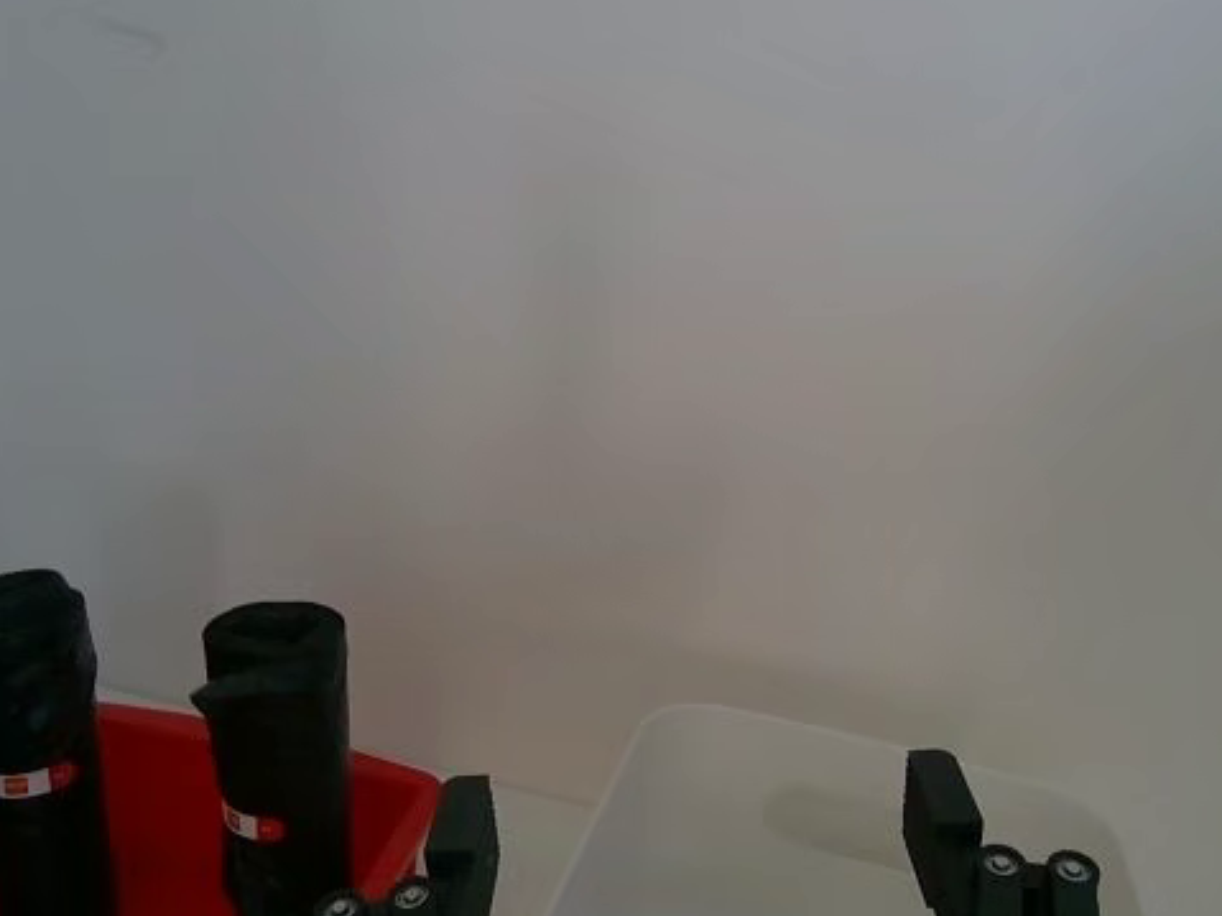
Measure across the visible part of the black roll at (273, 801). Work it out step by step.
Actual size ≈ 4.3 cm
Opposite edges: (224, 803), (349, 799)
Size in pixels = √((349 − 224)² + (803 − 799)²) = 125 px
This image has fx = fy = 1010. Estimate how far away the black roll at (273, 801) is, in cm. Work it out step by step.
Depth = focal length × actual size ÷ size in pixels = 1010 × 4.3 ÷ 125 = 34.7 cm
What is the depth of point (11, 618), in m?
0.346
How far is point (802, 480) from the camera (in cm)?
46.0
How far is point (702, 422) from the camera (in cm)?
45.9
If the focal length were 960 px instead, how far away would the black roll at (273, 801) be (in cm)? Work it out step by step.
Depth = focal length × actual size ÷ size in pixels = 960 × 4.3 ÷ 125 = 33.0 cm
